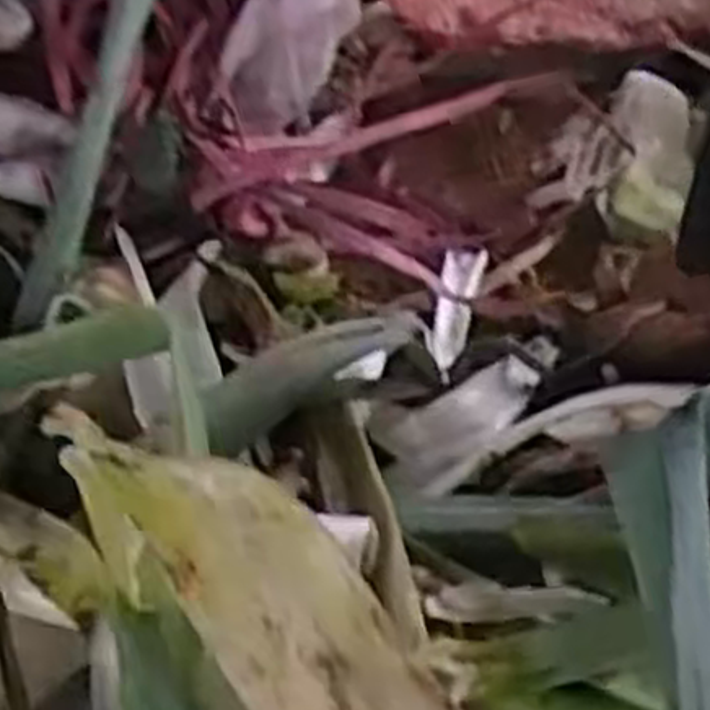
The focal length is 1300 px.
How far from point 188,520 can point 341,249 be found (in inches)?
12.22

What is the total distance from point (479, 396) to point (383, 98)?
265 mm

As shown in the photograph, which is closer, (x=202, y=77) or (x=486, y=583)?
(x=486, y=583)

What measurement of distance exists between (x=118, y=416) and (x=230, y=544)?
247 mm

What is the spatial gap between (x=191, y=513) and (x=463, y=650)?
0.104 m

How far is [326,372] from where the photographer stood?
0.570 m

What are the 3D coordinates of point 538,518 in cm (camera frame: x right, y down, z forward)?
(7.3, 6.5, 51.9)

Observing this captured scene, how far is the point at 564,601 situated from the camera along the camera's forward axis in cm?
48.3

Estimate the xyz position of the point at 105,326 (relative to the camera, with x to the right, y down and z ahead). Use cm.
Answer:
(-10.3, -1.2, 54.5)

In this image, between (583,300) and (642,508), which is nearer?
(642,508)

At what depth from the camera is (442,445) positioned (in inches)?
22.63

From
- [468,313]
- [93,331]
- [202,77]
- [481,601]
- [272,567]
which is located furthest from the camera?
[202,77]

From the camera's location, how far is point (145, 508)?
15.85 inches

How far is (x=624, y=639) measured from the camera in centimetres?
44.1

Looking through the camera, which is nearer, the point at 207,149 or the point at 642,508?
the point at 642,508

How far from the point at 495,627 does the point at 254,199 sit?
292 mm

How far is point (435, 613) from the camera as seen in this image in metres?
0.498

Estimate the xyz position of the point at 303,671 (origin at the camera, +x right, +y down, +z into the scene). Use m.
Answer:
(-0.016, 0.102, 0.424)

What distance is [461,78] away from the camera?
2.728 feet

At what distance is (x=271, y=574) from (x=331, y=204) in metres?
0.304

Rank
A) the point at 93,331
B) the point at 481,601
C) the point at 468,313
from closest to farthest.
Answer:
1. the point at 481,601
2. the point at 93,331
3. the point at 468,313

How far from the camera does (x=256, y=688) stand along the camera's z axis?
15.91 inches

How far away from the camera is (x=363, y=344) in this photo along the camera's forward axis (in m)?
0.575
